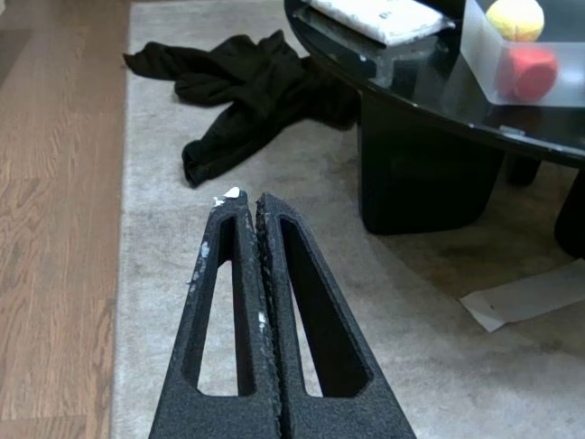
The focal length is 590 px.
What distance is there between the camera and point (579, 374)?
3.124 feet

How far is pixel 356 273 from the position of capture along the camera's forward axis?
108.2 centimetres

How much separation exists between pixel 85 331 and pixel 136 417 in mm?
190

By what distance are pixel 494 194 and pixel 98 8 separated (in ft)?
4.927

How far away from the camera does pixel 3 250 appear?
1.063 meters

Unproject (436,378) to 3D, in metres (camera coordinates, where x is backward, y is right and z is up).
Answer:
(-0.921, 0.208, -0.239)

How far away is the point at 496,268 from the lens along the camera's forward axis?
1.115 m

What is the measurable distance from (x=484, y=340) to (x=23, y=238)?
84.3cm

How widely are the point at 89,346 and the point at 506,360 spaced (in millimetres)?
649

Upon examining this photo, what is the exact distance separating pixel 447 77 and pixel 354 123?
0.723m

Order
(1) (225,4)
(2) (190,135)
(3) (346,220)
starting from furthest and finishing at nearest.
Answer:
1. (1) (225,4)
2. (2) (190,135)
3. (3) (346,220)

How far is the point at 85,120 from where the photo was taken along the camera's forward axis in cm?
144.5

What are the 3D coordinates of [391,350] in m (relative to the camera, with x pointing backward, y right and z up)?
(-0.955, 0.147, -0.205)

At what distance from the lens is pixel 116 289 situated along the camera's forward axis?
101.0cm

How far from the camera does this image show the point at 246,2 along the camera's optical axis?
7.023ft

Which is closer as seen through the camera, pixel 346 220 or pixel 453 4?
pixel 453 4

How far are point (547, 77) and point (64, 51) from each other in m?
1.484

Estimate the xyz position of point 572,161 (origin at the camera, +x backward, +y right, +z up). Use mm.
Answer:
(-651, 276, 58)

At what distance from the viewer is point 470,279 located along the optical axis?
42.88 inches

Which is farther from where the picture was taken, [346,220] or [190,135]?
[190,135]

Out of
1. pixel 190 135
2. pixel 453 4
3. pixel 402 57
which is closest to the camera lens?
pixel 402 57

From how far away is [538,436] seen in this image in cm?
86.2

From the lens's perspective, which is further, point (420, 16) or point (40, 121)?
point (40, 121)
